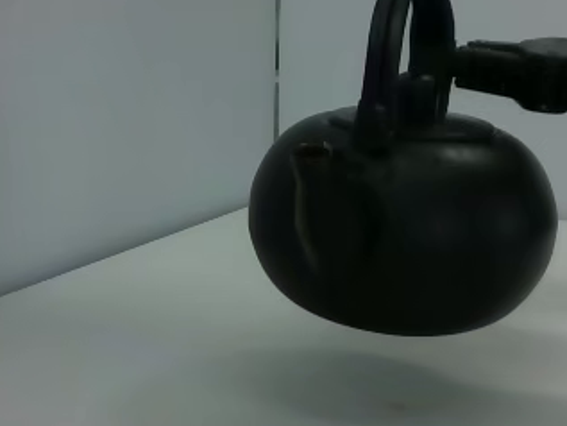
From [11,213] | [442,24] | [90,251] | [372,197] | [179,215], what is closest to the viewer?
[372,197]

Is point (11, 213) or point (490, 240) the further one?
point (11, 213)

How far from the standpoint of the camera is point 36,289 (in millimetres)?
675

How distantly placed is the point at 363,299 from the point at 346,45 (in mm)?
523

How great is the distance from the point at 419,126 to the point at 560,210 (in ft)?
1.573

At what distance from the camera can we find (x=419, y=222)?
412 millimetres

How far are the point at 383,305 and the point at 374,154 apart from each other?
2.26 inches

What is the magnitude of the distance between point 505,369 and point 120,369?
0.186 m

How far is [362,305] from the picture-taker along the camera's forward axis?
0.424m

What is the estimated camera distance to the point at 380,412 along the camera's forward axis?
0.486m

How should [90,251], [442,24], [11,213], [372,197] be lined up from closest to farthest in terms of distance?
[372,197] → [442,24] → [11,213] → [90,251]

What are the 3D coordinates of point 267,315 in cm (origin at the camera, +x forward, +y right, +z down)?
(62.4, -0.9, 5.9)

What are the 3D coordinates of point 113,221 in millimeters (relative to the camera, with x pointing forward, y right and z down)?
(758, -119, 6)

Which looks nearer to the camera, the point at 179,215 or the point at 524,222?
the point at 524,222

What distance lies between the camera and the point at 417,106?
0.434 m

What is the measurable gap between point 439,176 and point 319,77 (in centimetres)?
52.6

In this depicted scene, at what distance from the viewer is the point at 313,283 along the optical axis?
43.0cm

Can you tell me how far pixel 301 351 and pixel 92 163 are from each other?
23.9cm

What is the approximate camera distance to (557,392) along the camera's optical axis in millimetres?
514

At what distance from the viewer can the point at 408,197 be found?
1.353ft

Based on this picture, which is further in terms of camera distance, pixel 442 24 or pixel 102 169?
pixel 102 169

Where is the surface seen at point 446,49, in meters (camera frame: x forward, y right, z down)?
(0.463, 0.066, -0.068)

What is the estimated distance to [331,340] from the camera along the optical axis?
582mm
